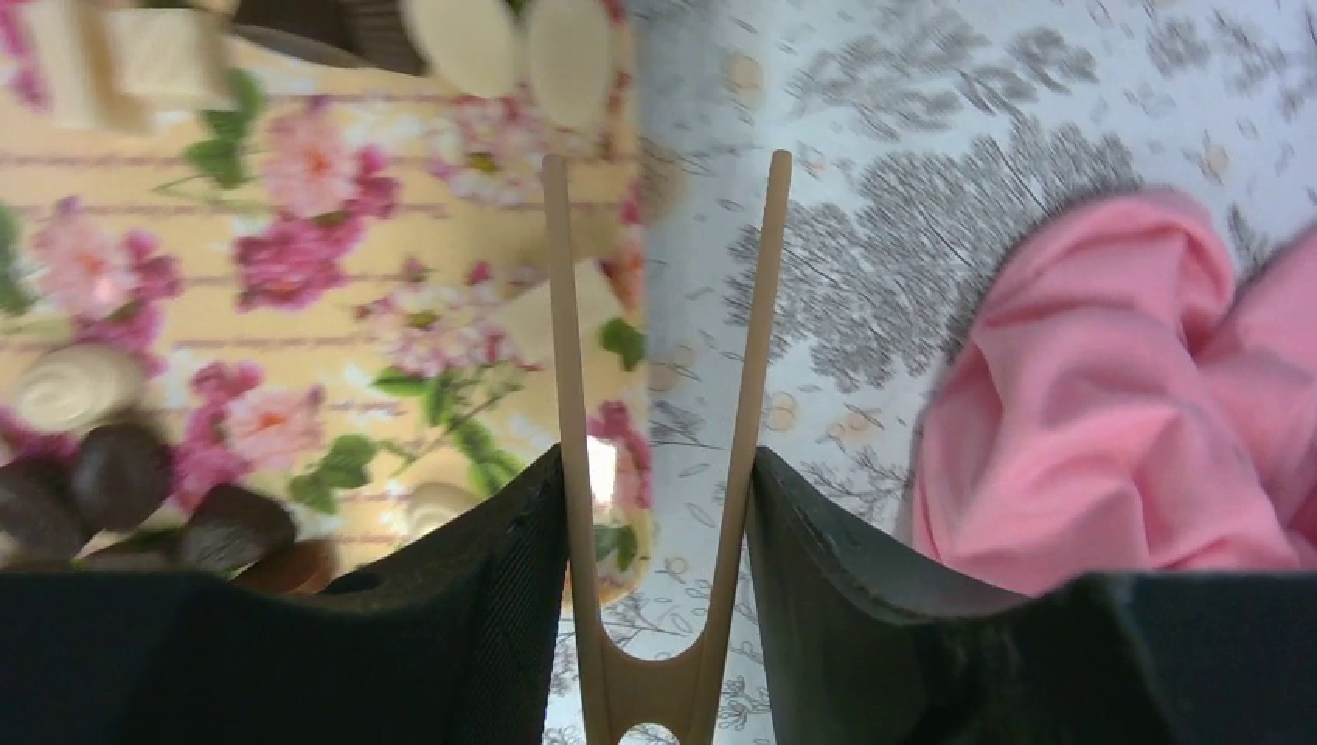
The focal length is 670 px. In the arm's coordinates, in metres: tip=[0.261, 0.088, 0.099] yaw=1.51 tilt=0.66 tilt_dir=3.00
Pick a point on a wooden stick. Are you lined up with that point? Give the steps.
Wooden stick: at (637, 691)
Spot straight below the gripper: (649, 382)
Gap right in the picture ≈ -0.007 m
Gap up in the picture ≈ -0.039 m
Picture right, in the arm's axes = (cos(yaw), sin(yaw)) = (cos(1.51), sin(1.51)) = (0.061, 0.998)
Picture up, in the arm's axes = (-sin(yaw), cos(yaw)) = (-0.998, 0.061)
Move = gap right · picture right + gap up · picture up = -0.007 · (0.061, 0.998) + (-0.039) · (-0.998, 0.061) = (0.038, -0.009) m
New position = tip + move = (0.261, 0.088) + (0.038, -0.009) = (0.299, 0.079) m
Length of the move = √(0.038² + (-0.009)²) = 0.039 m
Lined up (within 0.02 m)? 0.039 ≥ 0.02, so no
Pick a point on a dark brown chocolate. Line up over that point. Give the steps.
Dark brown chocolate: at (42, 526)
Spot straight below the gripper: (649, 382)
Gap right in the picture ≈ -0.201 m
Gap up in the picture ≈ -0.043 m
Picture right, in the arm's axes = (cos(yaw), sin(yaw)) = (cos(1.51), sin(1.51)) = (0.061, 0.998)
Picture up, in the arm's axes = (-sin(yaw), cos(yaw)) = (-0.998, 0.061)
Move = gap right · picture right + gap up · picture up = -0.201 · (0.061, 0.998) + (-0.043) · (-0.998, 0.061) = (0.031, -0.203) m
New position = tip + move = (0.261, 0.088) + (0.031, -0.203) = (0.292, -0.115) m
Length of the move = √(0.031² + (-0.203)²) = 0.205 m
Lined up to begin with (within 0.02 m)? 0.205 ≥ 0.02, so no
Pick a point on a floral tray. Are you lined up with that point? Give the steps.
Floral tray: at (298, 239)
Spot straight below the gripper: (649, 382)
Gap right in the picture ≈ -0.114 m
Gap up in the picture ≈ 0.048 m
Picture right, in the arm's axes = (cos(yaw), sin(yaw)) = (cos(1.51), sin(1.51)) = (0.061, 0.998)
Picture up, in the arm's axes = (-sin(yaw), cos(yaw)) = (-0.998, 0.061)
Move = gap right · picture right + gap up · picture up = -0.114 · (0.061, 0.998) + 0.048 · (-0.998, 0.061) = (-0.055, -0.111) m
New position = tip + move = (0.261, 0.088) + (-0.055, -0.111) = (0.206, -0.023) m
Length of the move = √((-0.055)² + (-0.111)²) = 0.124 m
Lined up (within 0.02 m)? 0.124 ≥ 0.02, so no
